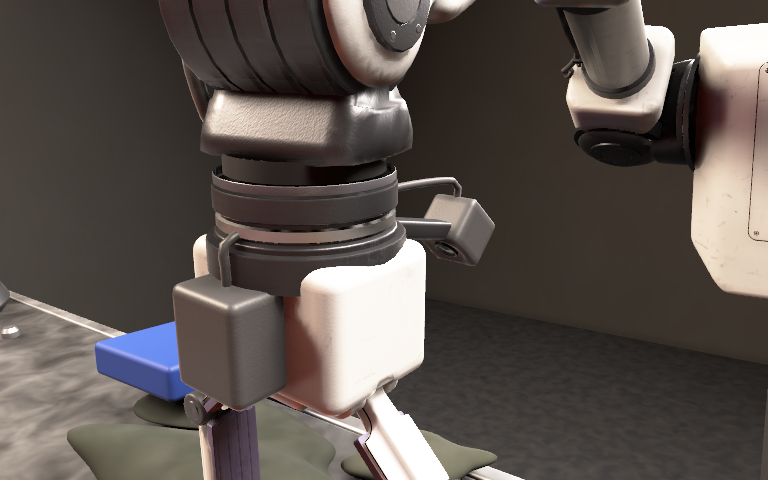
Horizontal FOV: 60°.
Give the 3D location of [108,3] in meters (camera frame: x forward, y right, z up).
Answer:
(3.026, -1.256, 1.079)

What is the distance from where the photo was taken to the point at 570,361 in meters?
2.766

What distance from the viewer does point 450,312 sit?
3.433 meters

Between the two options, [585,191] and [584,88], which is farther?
[585,191]

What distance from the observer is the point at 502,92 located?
10.217ft

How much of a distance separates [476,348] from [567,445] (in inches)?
33.49

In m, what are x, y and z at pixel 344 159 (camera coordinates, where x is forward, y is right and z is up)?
(0.196, -0.012, 0.024)

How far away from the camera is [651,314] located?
2885 mm

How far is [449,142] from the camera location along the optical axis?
3364 millimetres

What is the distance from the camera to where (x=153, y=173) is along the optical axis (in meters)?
3.288

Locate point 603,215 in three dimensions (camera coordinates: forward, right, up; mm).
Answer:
(2928, 968, 108)

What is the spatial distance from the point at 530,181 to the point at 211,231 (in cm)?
299.7

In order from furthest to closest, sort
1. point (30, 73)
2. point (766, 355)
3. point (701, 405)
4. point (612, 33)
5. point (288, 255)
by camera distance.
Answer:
1. point (30, 73)
2. point (766, 355)
3. point (701, 405)
4. point (612, 33)
5. point (288, 255)

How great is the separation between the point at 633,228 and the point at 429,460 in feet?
9.286

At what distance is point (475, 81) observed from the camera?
3193mm

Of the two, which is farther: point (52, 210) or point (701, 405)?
point (52, 210)

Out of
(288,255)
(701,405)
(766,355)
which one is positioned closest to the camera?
(288,255)

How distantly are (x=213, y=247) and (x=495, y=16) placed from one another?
307.3 centimetres

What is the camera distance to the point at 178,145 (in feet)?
11.087

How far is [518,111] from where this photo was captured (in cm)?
308.2

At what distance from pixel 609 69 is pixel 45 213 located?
2.843 metres

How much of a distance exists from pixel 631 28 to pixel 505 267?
278.6 cm

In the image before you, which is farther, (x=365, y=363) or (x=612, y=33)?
(x=612, y=33)
